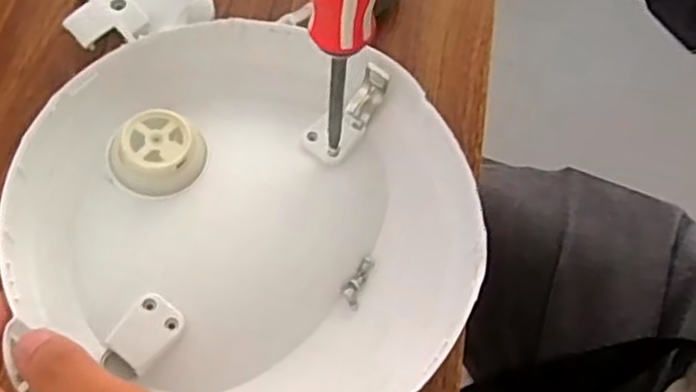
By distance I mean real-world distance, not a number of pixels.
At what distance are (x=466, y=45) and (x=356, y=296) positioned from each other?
17.3 cm

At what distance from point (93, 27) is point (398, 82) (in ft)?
0.58

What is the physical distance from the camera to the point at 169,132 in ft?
1.02

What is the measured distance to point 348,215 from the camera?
32.9 cm

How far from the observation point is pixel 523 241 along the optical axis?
1.722 feet

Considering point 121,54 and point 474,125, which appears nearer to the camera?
point 121,54

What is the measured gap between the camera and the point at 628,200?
0.55 m

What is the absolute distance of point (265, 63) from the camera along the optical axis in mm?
348

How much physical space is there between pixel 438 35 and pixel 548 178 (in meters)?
0.21

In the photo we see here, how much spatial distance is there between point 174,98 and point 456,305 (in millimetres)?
169

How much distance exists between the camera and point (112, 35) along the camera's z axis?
0.38m

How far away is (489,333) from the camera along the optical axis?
1.778 feet

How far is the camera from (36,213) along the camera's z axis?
29.2 cm

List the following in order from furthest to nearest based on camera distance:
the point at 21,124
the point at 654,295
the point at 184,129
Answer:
the point at 654,295 → the point at 21,124 → the point at 184,129

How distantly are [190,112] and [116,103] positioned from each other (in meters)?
0.04

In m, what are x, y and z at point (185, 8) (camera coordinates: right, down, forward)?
(-0.096, -0.110, 0.395)

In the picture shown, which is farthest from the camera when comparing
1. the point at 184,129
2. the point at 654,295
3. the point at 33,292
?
the point at 654,295

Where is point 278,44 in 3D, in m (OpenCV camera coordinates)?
(-0.036, -0.077, 0.347)

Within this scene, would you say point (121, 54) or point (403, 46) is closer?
point (121, 54)

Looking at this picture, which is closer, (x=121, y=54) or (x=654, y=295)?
(x=121, y=54)

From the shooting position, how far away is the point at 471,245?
0.31 metres

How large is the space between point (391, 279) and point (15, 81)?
24.7cm

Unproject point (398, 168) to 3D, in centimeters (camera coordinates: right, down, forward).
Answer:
(2.5, -1.4, 34.0)
